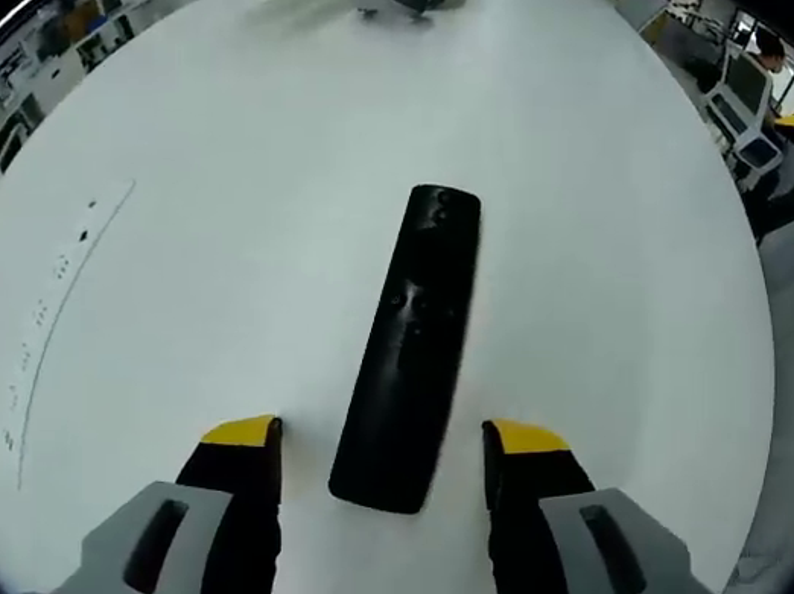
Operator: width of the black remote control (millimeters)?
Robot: 41 millimeters
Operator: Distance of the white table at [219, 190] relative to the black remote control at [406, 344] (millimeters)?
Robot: 156 millimeters
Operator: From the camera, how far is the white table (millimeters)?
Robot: 189 millimeters
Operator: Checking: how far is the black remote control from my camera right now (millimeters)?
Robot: 131 millimeters
